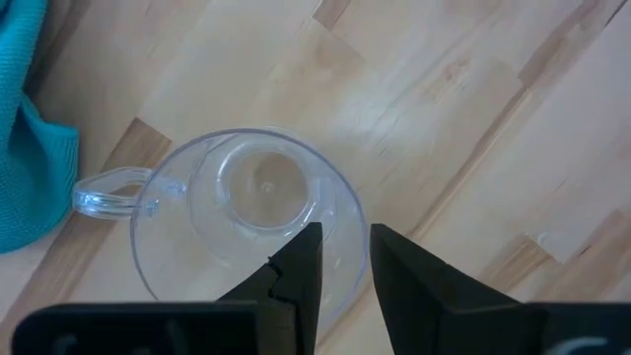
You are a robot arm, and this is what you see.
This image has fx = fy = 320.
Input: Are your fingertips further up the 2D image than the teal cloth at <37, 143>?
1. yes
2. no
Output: 2.
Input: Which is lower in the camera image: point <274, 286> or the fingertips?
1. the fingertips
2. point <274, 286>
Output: 2.
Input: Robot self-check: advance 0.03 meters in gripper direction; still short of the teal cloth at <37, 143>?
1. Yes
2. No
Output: 1.
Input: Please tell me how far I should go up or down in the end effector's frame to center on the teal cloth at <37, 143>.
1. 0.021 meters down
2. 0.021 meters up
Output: 2.
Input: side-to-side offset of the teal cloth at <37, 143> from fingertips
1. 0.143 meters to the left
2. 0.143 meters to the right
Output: 1.
